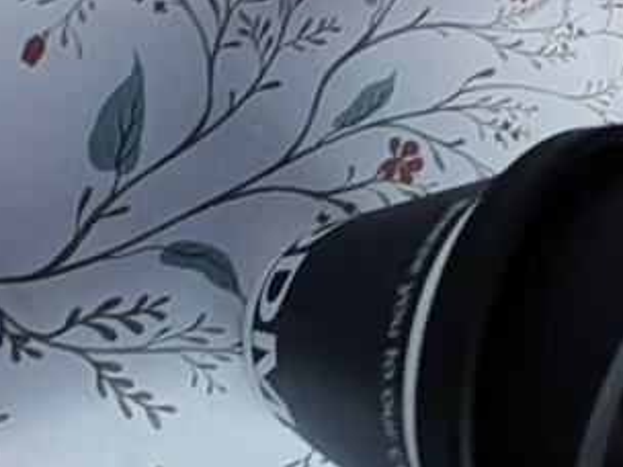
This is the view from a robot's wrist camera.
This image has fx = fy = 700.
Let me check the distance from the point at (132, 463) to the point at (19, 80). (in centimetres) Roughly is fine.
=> ~10 cm
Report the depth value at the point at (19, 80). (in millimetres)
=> ~164 mm
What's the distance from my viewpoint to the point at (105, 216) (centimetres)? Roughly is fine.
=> ~17 cm
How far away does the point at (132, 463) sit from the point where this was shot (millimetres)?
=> ~176 mm
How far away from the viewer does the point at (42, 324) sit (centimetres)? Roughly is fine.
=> ~17 cm
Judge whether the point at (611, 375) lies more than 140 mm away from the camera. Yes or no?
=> no
